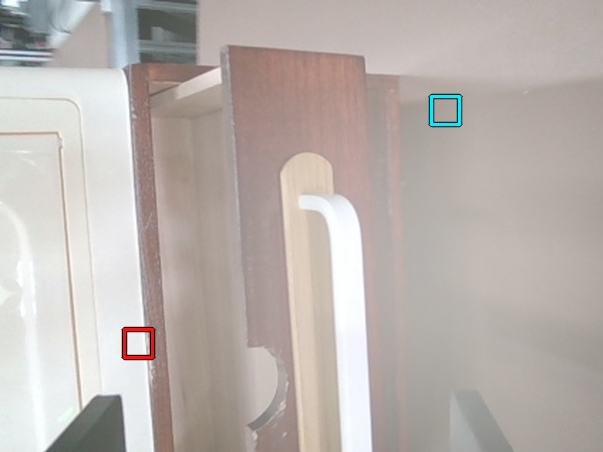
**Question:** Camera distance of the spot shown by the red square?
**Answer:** Approx. 35.3 cm.

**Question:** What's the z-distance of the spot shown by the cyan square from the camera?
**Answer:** Approx. 37.4 cm.

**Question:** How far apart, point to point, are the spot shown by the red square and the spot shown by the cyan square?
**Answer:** Approx. 25.4 cm.

